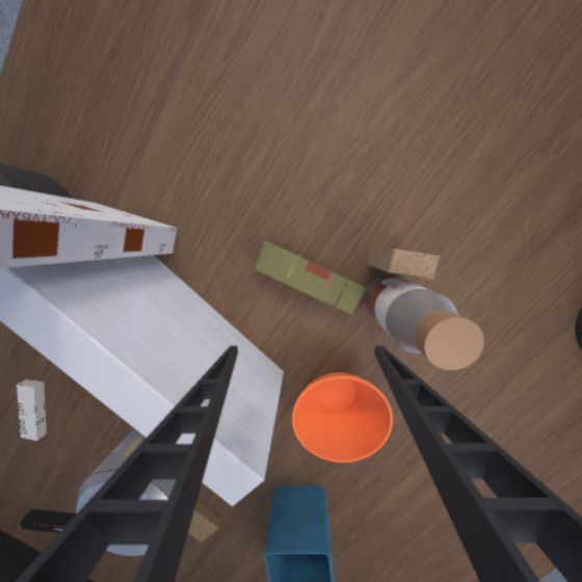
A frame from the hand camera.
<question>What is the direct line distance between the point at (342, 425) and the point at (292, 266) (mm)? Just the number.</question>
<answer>172</answer>
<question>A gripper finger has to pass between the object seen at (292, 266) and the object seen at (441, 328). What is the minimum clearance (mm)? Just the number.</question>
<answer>7</answer>
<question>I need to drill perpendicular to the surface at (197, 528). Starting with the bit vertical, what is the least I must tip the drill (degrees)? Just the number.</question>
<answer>0</answer>
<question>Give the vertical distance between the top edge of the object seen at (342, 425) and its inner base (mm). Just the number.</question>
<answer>40</answer>
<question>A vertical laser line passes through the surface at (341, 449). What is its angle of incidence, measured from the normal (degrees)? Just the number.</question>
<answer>67</answer>
